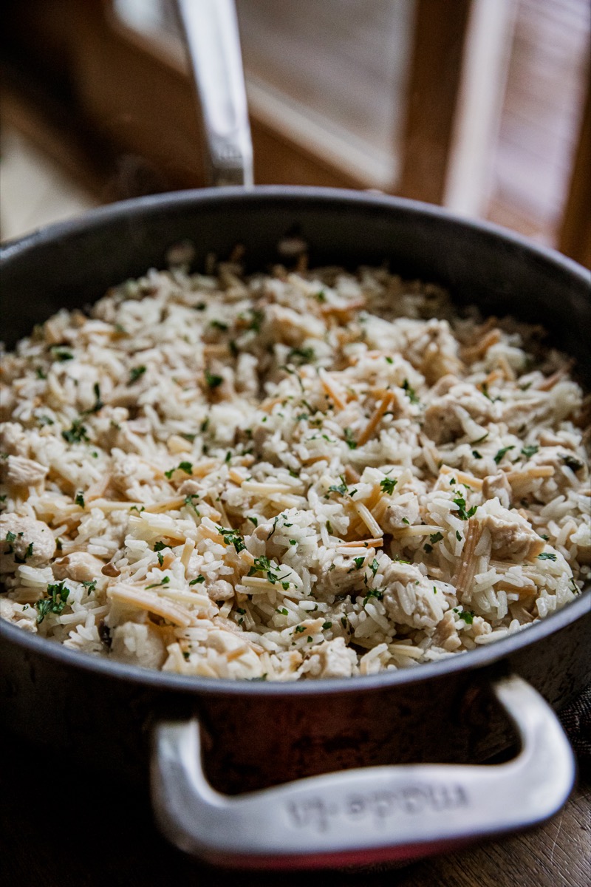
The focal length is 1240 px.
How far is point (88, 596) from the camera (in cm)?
36.7
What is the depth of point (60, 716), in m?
0.322
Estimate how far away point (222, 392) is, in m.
0.463
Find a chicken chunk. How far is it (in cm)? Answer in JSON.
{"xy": [411, 596], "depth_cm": 35.0}
